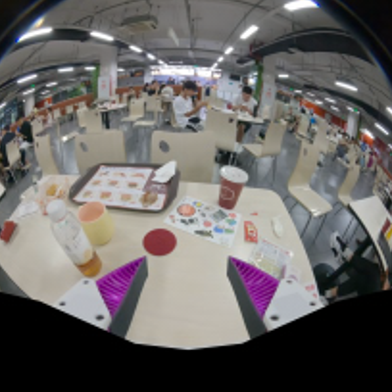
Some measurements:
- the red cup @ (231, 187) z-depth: 0.507 m
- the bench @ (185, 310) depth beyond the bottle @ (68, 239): 0.060 m
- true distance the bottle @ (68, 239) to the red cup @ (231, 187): 0.450 m
